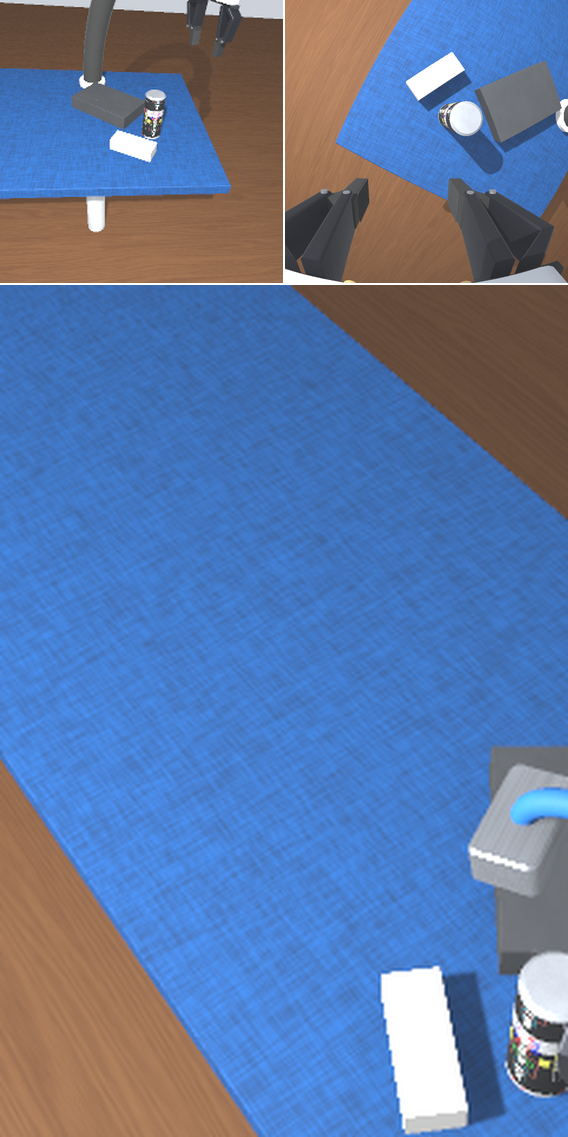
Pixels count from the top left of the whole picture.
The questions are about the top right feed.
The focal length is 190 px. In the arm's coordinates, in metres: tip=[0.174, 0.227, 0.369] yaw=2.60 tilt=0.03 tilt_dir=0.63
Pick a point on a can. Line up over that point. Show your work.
Can: pixel (461, 117)
Going straight down, the gripper lands at: (410, 139)
Offset right in the picture ≈ 0.077 m
Offset up in the picture ≈ 0.053 m
Picture right, in the arm's axes = (cos(yaw), sin(yaw)) = (cos(2.60), sin(2.60)) = (-0.857, 0.516)
Picture up, in the arm's axes = (-sin(yaw), cos(yaw)) = (-0.516, -0.857)
Move = offset right × picture right + offset up × picture up = 0.077 × (-0.857, 0.516) + 0.053 × (-0.516, -0.857) = (-0.093, -0.006) m
New position = tip + move = (0.174, 0.227) + (-0.093, -0.006) = (0.081, 0.221) m
Distance to move = √((-0.093)² + (-0.006)²) = 0.093 m
Lined up to begin with (within 0.02 m)? 0.093 ≥ 0.02, so no
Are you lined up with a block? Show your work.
Block: pixel (434, 76)
Going straight down, the gripper lands at: (410, 139)
Offset right in the picture ≈ 0.049 m
Offset up in the picture ≈ 0.131 m
Picture right, in the arm's axes = (cos(yaw), sin(yaw)) = (cos(2.60), sin(2.60)) = (-0.857, 0.516)
Picture up, in the arm's axes = (-sin(yaw), cos(yaw)) = (-0.516, -0.857)
Move = offset right × picture right + offset up × picture up = 0.049 × (-0.857, 0.516) + 0.131 × (-0.516, -0.857) = (-0.110, -0.087) m
New position = tip + move = (0.174, 0.227) + (-0.110, -0.087) = (0.064, 0.140) m
Distance to move = √((-0.110)² + (-0.087)²) = 0.140 m
Lined up (within 0.02 m)? 0.140 ≥ 0.02, so no
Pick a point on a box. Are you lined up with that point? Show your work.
Box: pixel (518, 101)
Going straight down, the gripper lands at: (410, 139)
Offset right in the picture ≈ 0.233 m
Offset up in the picture ≈ 0.090 m
Picture right, in the arm's axes = (cos(yaw), sin(yaw)) = (cos(2.60), sin(2.60)) = (-0.857, 0.516)
Picture up, in the arm's axes = (-sin(yaw), cos(yaw)) = (-0.516, -0.857)
Move = offset right × picture right + offset up × picture up = 0.233 × (-0.857, 0.516) + 0.090 × (-0.516, -0.857) = (-0.246, 0.043) m
New position = tip + move = (0.174, 0.227) + (-0.246, 0.043) = (-0.072, 0.270) m
Distance to move = √((-0.246)² + 0.043²) = 0.250 m
Lined up (within 0.02 m)? 0.250 ≥ 0.02, so no
